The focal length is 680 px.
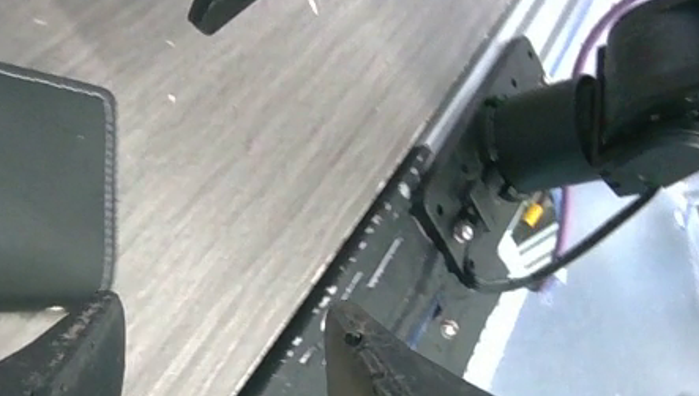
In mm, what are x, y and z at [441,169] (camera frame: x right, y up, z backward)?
(49, 15, -398)

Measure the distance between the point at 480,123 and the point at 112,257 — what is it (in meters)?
0.280

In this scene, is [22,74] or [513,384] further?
[513,384]

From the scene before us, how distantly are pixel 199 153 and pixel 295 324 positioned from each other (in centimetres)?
8.8

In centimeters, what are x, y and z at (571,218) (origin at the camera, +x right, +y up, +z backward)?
(15.7, -1.6, -52.4)

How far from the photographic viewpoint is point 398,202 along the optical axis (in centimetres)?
37.7

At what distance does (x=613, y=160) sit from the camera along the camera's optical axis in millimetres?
381

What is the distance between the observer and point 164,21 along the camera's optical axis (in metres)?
0.273

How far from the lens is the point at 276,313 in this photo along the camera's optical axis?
29.4 cm

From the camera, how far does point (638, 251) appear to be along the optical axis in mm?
632

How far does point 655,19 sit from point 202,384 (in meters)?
0.288

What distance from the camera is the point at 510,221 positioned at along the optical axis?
17.75 inches

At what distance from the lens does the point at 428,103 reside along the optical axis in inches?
16.44

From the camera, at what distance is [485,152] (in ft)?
1.420

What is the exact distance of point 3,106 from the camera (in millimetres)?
191

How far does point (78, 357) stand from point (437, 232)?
30.1cm

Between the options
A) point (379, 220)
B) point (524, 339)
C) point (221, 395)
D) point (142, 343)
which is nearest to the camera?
point (142, 343)

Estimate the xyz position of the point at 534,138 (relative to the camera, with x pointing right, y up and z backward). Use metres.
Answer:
(0.103, 0.034, -0.414)

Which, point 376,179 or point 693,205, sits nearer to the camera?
point 376,179

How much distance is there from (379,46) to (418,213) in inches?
3.72

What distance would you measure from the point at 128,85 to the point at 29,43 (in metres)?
0.041

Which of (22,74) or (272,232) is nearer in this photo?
(22,74)

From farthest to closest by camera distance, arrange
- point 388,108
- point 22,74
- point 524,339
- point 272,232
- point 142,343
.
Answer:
point 524,339 → point 388,108 → point 272,232 → point 142,343 → point 22,74
